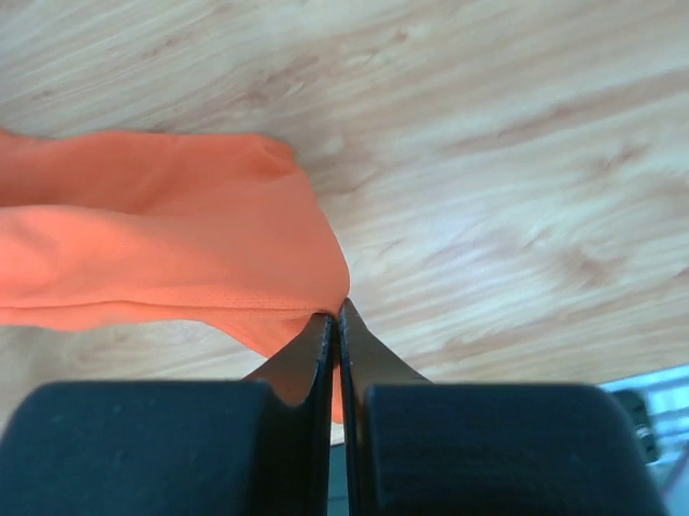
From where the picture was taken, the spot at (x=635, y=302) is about 38.3 centimeters away.
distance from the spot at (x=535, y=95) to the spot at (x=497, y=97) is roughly 3.3 centimeters
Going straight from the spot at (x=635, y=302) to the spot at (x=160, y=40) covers 52.3 centimeters.
